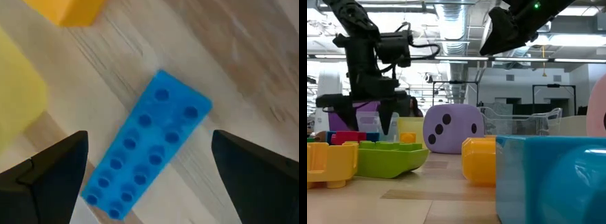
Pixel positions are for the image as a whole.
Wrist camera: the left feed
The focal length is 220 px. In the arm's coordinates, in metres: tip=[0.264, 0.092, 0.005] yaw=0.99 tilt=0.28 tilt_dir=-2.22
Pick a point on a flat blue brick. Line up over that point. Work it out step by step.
Flat blue brick: at (149, 145)
Going straight down, the gripper lands at: (155, 135)
Offset right in the image ≈ -0.003 m
Offset up in the image ≈ -0.006 m
Image right, in the arm's axes = (cos(yaw), sin(yaw)) = (cos(0.99), sin(0.99)) = (0.549, 0.836)
Image up, in the arm's axes = (-sin(yaw), cos(yaw)) = (-0.836, 0.549)
Move = offset right · image right + offset up · image up = -0.003 · (0.549, 0.836) + (-0.006) · (-0.836, 0.549) = (0.003, -0.006) m
Target = tip + move = (0.264, 0.092) + (0.003, -0.006) = (0.267, 0.086) m
Distance to move = √(0.003² + (-0.006)²) = 0.007 m
Lined up already (within 0.02 m)? 0.007 < 0.02, so yes
